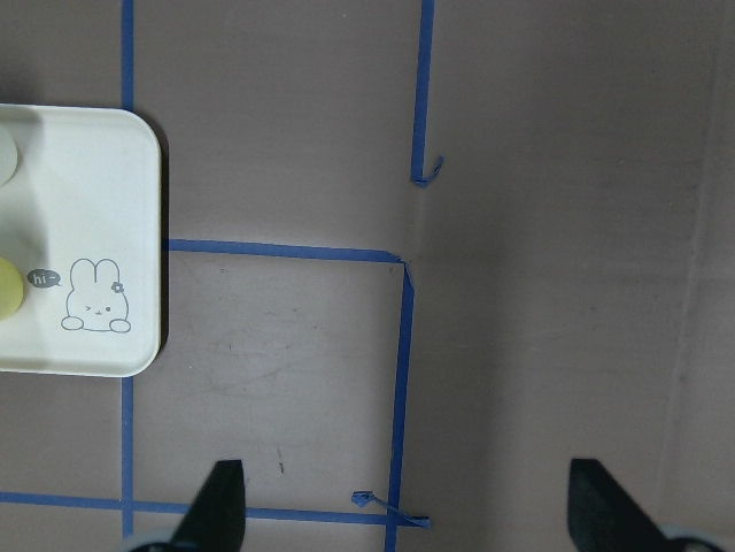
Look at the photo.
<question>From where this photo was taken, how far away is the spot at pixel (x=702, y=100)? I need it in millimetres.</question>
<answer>about 435 mm</answer>
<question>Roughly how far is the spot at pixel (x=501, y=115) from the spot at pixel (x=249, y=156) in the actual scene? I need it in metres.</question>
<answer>about 0.210 m</answer>
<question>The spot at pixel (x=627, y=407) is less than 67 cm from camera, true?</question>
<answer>yes</answer>
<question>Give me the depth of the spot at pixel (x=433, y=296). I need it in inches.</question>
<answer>about 18.0 in</answer>
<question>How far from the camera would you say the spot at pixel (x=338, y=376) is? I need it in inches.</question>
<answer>about 18.4 in</answer>
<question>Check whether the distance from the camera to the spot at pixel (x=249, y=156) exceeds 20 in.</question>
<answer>no</answer>
